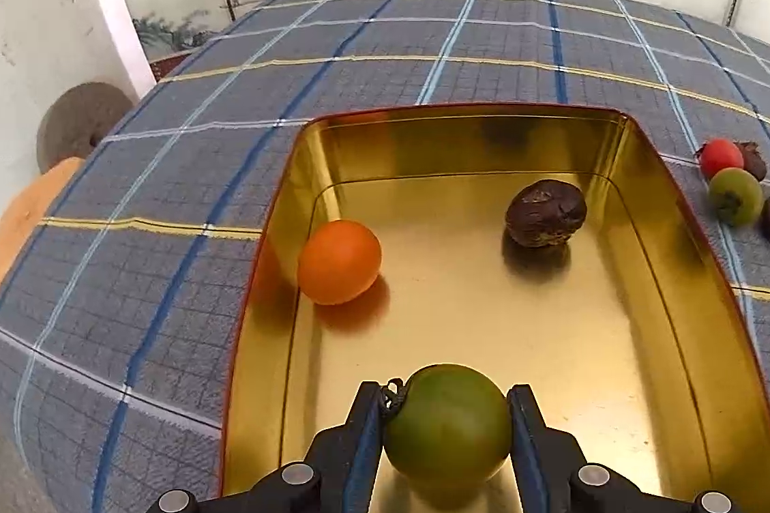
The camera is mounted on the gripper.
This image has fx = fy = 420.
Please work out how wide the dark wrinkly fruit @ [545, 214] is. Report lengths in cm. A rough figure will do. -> roughly 4 centimetres
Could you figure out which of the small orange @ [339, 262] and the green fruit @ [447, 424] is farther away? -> the small orange
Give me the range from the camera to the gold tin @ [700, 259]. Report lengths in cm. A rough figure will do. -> roughly 15 centimetres
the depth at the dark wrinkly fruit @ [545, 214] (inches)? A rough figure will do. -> roughly 7 inches
